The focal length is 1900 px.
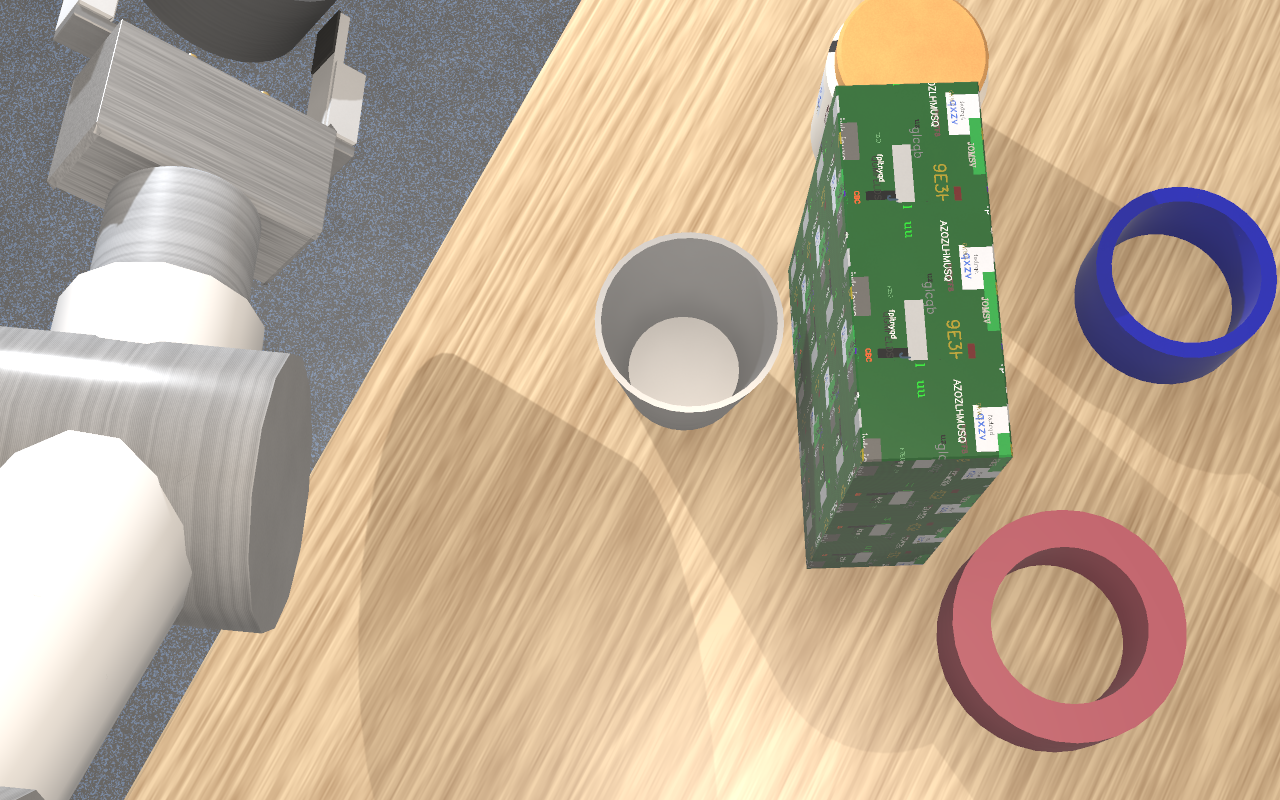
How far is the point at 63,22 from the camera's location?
0.771m

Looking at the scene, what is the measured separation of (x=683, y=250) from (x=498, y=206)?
13.2 cm

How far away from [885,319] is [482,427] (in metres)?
0.292

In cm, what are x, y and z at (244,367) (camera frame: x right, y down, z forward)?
(-13.9, -1.1, 66.5)

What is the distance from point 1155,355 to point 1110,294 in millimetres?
38

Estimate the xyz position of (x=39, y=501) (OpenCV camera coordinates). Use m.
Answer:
(-0.192, 0.032, 0.606)

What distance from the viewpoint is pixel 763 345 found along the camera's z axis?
3.076 feet

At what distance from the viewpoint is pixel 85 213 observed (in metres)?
1.907

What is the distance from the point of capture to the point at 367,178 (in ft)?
6.301

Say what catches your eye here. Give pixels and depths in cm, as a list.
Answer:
- cup (688, 327): 99.7 cm

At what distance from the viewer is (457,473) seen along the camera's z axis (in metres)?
0.978

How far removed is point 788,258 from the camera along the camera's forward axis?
1012 millimetres

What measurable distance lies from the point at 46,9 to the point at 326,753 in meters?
1.267

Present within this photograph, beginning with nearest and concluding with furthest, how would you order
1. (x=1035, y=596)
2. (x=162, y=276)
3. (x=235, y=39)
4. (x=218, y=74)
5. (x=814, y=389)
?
(x=162, y=276)
(x=218, y=74)
(x=235, y=39)
(x=814, y=389)
(x=1035, y=596)

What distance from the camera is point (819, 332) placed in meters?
0.875

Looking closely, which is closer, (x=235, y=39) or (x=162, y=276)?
(x=162, y=276)

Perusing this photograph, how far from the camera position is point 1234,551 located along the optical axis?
0.972 metres

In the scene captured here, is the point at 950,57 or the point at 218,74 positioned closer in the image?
the point at 218,74
